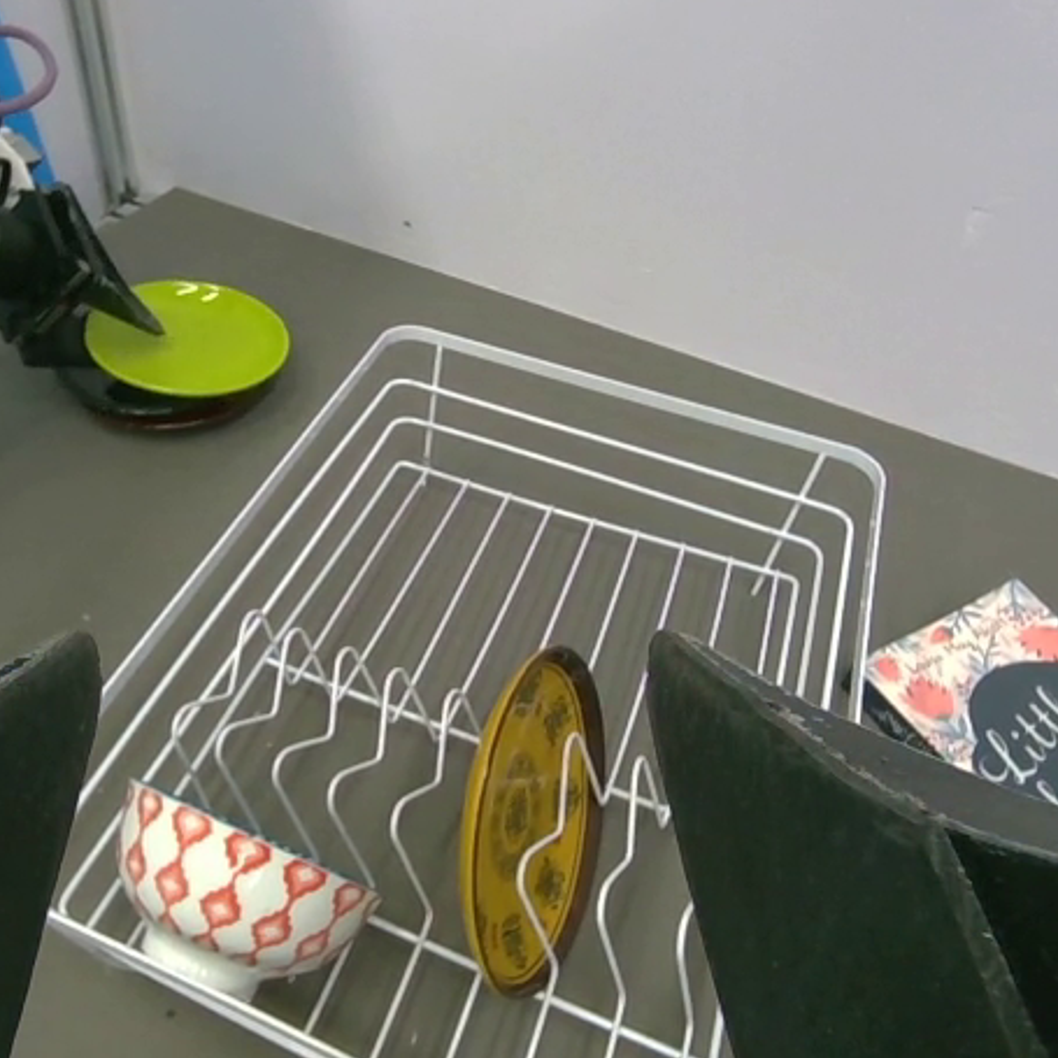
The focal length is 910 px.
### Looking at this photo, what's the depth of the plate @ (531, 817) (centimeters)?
about 39.8 cm

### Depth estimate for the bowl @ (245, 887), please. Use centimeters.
about 32.9 cm

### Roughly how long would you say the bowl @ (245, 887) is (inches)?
about 3.6 in

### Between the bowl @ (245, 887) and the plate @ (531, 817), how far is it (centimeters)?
about 13.3 cm

